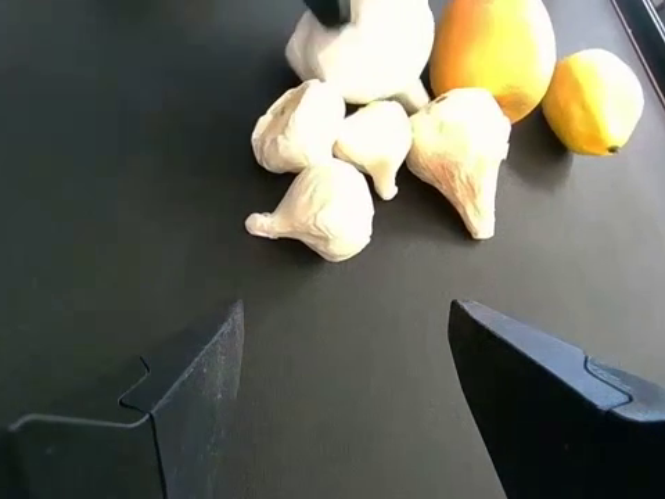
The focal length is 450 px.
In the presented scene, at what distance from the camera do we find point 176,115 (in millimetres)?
160

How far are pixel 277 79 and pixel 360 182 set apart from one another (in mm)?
72

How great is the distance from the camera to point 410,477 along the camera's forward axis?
6.12 inches

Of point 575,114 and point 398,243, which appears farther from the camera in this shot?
point 575,114

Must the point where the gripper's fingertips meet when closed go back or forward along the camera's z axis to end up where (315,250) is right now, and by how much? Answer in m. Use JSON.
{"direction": "forward", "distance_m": 0.044}

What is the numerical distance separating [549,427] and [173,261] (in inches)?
4.36

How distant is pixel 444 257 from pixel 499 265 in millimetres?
35

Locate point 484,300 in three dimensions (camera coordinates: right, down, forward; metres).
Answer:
(0.067, 0.022, 0.204)

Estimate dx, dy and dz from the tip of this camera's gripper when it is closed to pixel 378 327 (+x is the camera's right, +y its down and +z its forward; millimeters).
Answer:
(11, 11, 62)

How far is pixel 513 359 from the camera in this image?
0.080 metres

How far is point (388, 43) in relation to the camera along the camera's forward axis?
16.8cm

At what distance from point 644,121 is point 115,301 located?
1.415ft

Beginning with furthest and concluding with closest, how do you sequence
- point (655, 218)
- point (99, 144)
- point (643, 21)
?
1. point (643, 21)
2. point (655, 218)
3. point (99, 144)

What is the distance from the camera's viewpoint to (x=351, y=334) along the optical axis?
0.163 meters

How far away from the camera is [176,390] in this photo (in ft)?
0.211

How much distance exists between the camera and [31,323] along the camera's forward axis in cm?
11.4

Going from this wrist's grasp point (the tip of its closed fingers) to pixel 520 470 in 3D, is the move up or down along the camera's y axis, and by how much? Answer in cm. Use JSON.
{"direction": "down", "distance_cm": 2.0}

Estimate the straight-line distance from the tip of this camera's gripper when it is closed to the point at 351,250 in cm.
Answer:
4.5

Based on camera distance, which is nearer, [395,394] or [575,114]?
[395,394]

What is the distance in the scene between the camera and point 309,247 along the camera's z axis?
0.547 ft

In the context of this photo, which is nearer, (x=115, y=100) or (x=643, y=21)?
(x=115, y=100)

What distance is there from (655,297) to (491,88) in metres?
0.181

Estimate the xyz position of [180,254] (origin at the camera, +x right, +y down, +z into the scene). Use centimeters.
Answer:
(-4.8, 0.2, 14.2)

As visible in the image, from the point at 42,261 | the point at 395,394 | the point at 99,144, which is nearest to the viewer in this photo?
the point at 42,261

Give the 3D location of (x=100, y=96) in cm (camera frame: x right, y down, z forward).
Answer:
(-7.8, -5.1, 14.8)

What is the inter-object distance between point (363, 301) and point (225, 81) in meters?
0.102

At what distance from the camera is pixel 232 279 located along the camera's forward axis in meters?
0.148
